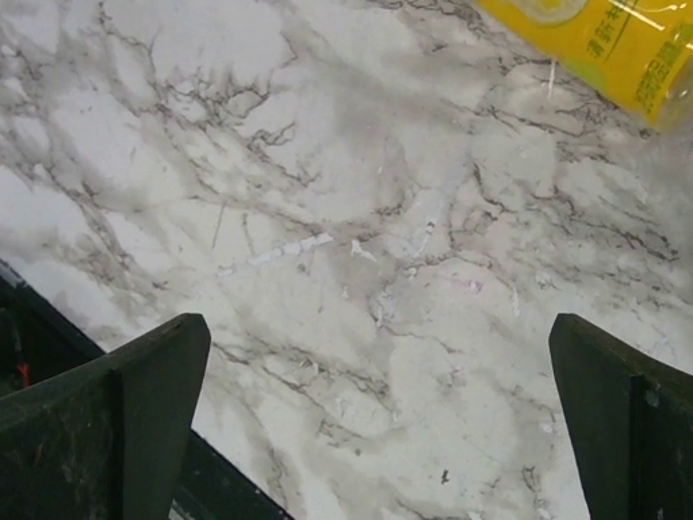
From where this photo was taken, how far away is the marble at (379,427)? about 32.9 cm
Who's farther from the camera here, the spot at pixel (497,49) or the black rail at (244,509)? the black rail at (244,509)
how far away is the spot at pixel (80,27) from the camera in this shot about 40.5 cm
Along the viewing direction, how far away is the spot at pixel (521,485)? about 29.0 cm
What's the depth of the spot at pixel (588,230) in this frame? about 25.6 cm
